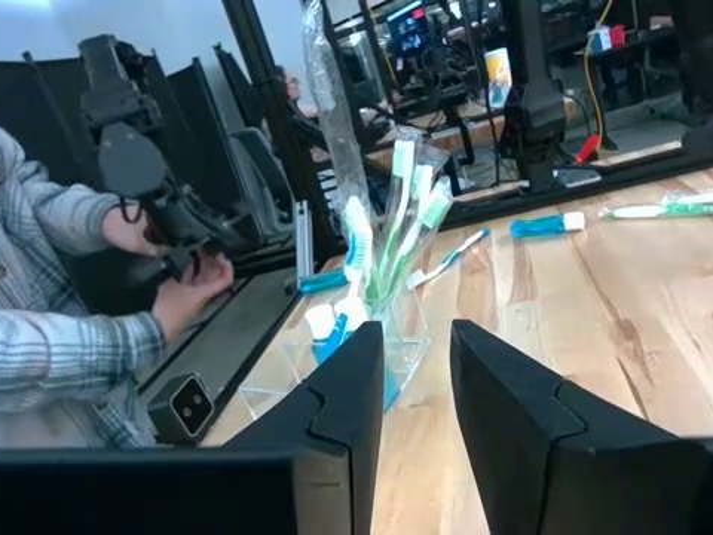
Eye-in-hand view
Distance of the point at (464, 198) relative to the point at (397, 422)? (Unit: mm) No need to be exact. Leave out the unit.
528
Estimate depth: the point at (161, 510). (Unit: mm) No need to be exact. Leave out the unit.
35
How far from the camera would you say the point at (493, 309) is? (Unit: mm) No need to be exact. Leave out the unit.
493
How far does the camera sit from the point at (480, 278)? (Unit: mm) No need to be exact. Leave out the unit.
570
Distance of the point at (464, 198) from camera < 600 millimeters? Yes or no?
no
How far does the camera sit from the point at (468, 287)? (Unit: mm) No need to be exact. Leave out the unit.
559
